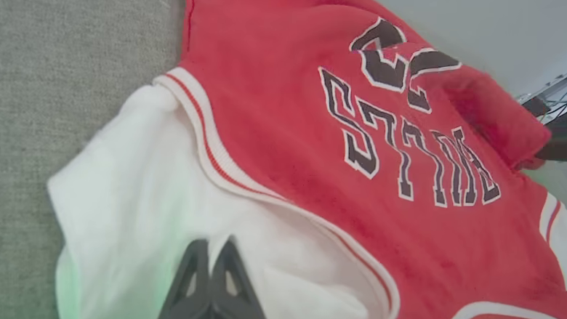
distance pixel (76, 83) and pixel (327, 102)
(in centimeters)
12.1 cm.
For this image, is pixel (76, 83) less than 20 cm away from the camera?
Yes.
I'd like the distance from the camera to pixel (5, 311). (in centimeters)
7.3 cm.
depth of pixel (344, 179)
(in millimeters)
166 mm.
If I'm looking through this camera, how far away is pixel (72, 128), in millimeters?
104 mm.
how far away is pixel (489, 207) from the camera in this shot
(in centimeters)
25.7 cm.
